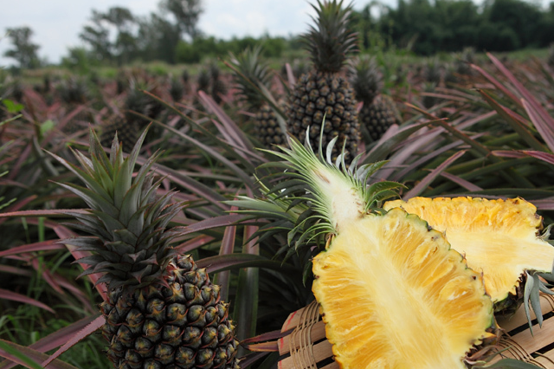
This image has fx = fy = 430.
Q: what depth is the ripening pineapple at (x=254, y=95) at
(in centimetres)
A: It's roughly 88.8 centimetres from the lens.
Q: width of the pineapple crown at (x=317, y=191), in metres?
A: Roughly 0.139 metres.
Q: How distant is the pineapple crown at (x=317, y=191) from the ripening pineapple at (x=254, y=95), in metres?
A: My estimate is 0.509 metres.
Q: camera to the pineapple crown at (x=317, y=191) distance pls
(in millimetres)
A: It's about 425 millimetres away.
